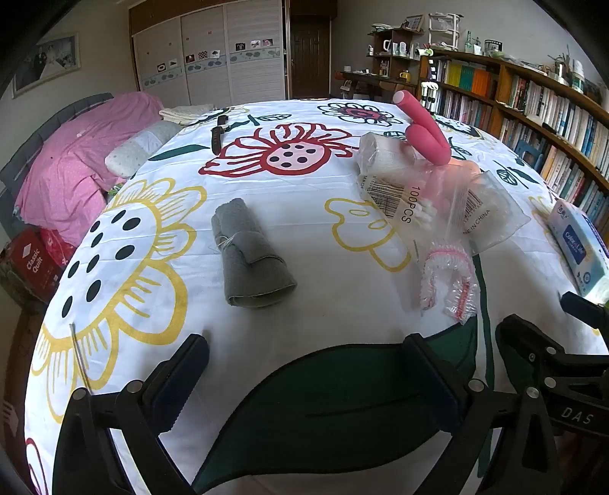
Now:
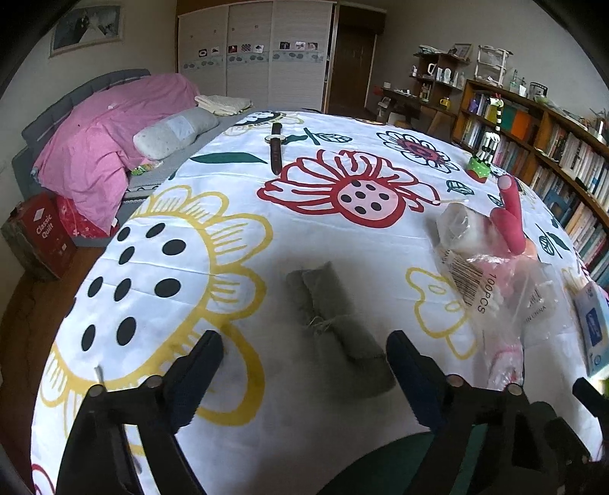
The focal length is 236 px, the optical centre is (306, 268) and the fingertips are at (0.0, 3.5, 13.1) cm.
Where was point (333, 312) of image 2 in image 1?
[235, 230]
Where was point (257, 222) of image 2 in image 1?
[195, 191]
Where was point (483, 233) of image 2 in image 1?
[399, 153]
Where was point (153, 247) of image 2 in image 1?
[116, 228]
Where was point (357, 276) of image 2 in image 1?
[278, 213]
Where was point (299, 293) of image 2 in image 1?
[216, 227]
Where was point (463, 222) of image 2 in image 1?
[371, 145]
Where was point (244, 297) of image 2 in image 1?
[179, 244]
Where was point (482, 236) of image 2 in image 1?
[398, 155]
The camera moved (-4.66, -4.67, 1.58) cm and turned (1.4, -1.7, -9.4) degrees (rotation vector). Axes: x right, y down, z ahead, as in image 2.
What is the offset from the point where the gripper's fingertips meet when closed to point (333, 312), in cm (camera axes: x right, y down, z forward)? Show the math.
Match in image 1: (235, 230)
Lens distortion: small
With the camera's turn undone = (235, 230) rotated by (-1.4, 1.7, 9.4) degrees = (249, 226)
Disparity in y = 226 - 312 = -86 px
Pixels from centre = 226 - 268 = -42 px
Depth = (focal length * move down - pixels from centre * move ahead) / disparity = (236 * (-4.67) - (-42) * 1.58) / (-86) = (-1102.12 - (-66.36)) / (-86) = -1035.76 / (-86) = 12.0 cm
Right of the camera = (x - centre x) * depth / focal length = (333 - 306) * 12.0 / 236 = 1.4 cm
Down from the camera = (y - centre y) * depth / focal length = (312 - 268) * 12.0 / 236 = 2.2 cm
Offset = (right, down, depth) - fingertips = (1.4, 2.2, 12.0) - (0.0, 3.5, 13.1) = (1.4, -1.3, -1.1) cm
Would the fingertips close on that exact spot? maybe
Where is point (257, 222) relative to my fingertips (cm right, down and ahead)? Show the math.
Match in image 1: (195, 191)
Lens distortion: too large to triangulate
Depth by eye ≈ 18.8 cm
Right of the camera ≈ -4.0 cm
Down from the camera ≈ -3.8 cm
Offset = (right, down, depth) - fingertips = (-4.0, -3.8, 18.8) - (0.0, 3.5, 13.1) = (-4.0, -7.3, 5.7) cm
Would the fingertips close on that exact spot? no
